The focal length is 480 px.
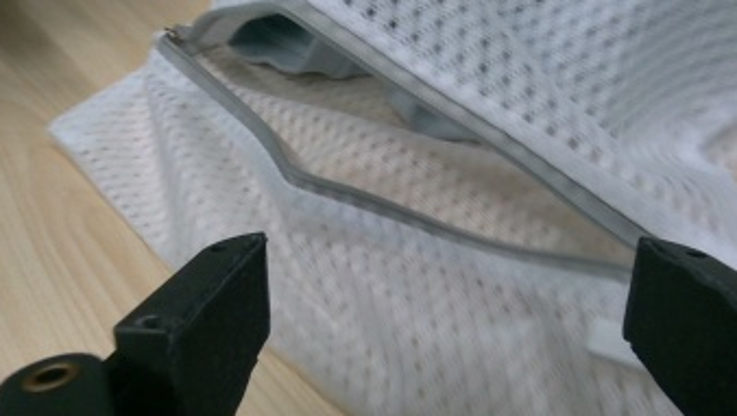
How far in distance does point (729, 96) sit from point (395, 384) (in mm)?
172

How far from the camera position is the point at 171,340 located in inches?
2.45

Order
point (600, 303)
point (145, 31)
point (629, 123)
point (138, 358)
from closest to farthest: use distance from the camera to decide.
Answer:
point (138, 358), point (600, 303), point (629, 123), point (145, 31)

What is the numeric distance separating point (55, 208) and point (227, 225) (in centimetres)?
7.4

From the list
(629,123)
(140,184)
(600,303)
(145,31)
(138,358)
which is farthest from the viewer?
(145,31)

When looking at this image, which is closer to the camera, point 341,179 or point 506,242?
point 506,242

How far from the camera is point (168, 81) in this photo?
22.6 cm

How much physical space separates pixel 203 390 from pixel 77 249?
14.0 centimetres

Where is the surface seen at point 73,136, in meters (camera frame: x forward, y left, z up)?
(0.217, 0.129, 0.031)

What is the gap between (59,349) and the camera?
0.522 feet

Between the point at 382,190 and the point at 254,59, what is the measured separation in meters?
0.098

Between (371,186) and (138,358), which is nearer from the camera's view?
(138,358)

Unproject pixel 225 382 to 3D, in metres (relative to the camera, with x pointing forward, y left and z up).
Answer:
(0.077, 0.023, -0.028)

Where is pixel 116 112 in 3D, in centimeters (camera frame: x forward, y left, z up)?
(22.4, 11.4, 4.3)

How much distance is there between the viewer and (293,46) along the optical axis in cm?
22.3

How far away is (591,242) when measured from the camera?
0.158 m

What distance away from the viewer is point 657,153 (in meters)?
0.171

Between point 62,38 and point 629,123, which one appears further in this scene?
point 62,38

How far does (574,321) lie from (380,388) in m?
0.064

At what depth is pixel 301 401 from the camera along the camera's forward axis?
14.2 centimetres

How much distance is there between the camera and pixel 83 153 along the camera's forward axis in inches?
8.28

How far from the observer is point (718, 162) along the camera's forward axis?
0.572 feet

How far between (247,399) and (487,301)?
0.263ft
